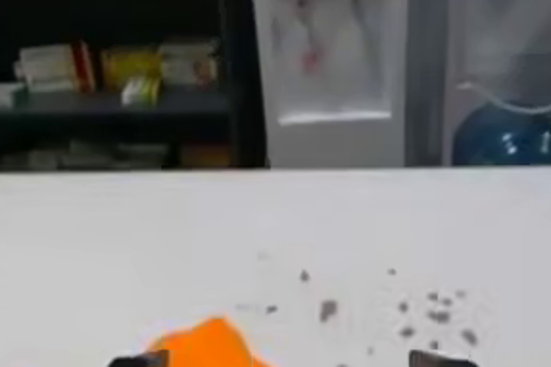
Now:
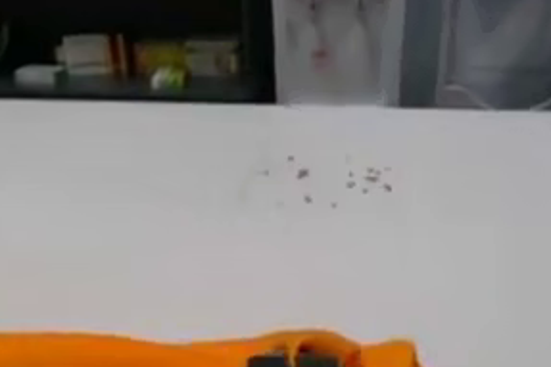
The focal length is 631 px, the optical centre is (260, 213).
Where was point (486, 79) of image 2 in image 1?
[497, 70]
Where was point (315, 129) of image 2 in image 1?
[335, 215]
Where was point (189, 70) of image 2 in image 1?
[163, 78]
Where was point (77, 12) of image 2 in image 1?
[35, 20]
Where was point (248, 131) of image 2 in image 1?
[236, 223]
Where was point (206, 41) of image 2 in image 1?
[182, 45]
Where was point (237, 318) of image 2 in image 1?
out of view
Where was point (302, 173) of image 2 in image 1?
[326, 310]
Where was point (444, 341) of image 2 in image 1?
out of view
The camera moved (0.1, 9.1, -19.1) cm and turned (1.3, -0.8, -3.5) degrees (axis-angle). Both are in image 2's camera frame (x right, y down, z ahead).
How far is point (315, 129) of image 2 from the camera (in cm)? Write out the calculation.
Match in image 1: (335, 215)
Lens distortion: small
With the camera's turn undone = (335, 215) rotated by (-1.3, 0.8, 3.5) degrees = (343, 234)
Parallax in y = 234 - 129 = 105 px
Pixels from centre = 234 - 213 = 21 px
Depth = (focal length * move down - pixels from centre * move ahead) / parallax = (631 * 9.1 - 21 * (-19.1)) / 105 = (5742.1 - (-401.1)) / 105 = 6143.2 / 105 = 58.5 cm
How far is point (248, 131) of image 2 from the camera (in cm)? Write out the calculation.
Match in image 1: (236, 223)
Lens distortion: small
With the camera's turn undone = (236, 223) rotated by (-1.3, 0.8, 3.5) degrees = (244, 236)
Parallax in y = 236 - 131 = 105 px
Pixels from centre = 236 - 213 = 23 px
Depth = (focal length * move down - pixels from centre * move ahead) / parallax = (631 * 9.1 - 23 * (-19.1)) / 105 = (5742.1 - (-439.3)) / 105 = 6181.4 / 105 = 58.9 cm
